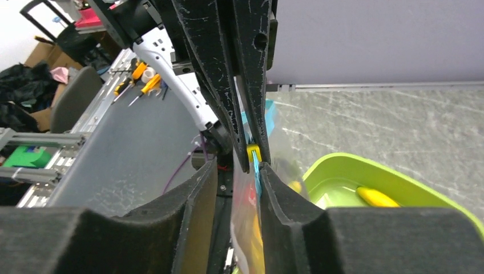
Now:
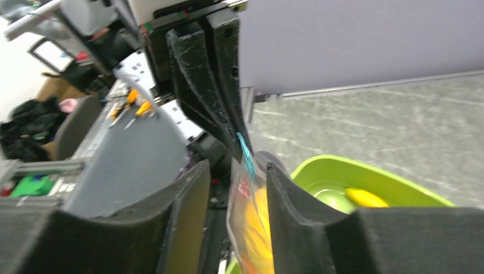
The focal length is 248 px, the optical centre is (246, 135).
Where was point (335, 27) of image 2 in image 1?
[360, 22]
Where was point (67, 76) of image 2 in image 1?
[61, 43]
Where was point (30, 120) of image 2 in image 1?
[18, 86]
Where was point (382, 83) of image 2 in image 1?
[397, 84]
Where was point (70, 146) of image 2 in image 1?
[64, 118]
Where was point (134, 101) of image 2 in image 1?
[139, 78]
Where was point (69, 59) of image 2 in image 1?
[64, 25]
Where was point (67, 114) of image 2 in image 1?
[59, 83]
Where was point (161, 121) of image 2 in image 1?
[169, 101]
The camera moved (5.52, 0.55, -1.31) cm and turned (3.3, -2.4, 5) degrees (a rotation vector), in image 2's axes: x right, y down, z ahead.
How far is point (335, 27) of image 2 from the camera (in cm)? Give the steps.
In image 1: (360, 22)
Lens distortion: small
Corrected for the turn = (360, 22) rotated by (-3.3, 2.4, -5) degrees = (360, 27)
Shift in x = 360 - 335 = 25 px
Pixels from centre = 360 - 246 = 114 px
Depth = (focal length * move right - pixels from centre * move ahead) / shift = (248 * 5.52 - 114 * (-1.31)) / 25 = (1368.96 - (-149.34)) / 25 = 1518.3 / 25 = 60.7 cm
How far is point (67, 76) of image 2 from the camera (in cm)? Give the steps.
In image 1: (61, 43)
Lens distortion: small
Corrected for the turn = (61, 43) rotated by (-3.3, 2.4, -5) degrees = (73, 76)
Shift in x = 73 - 67 = 6 px, too small to triangulate
Estimated depth ~ 156.5 cm
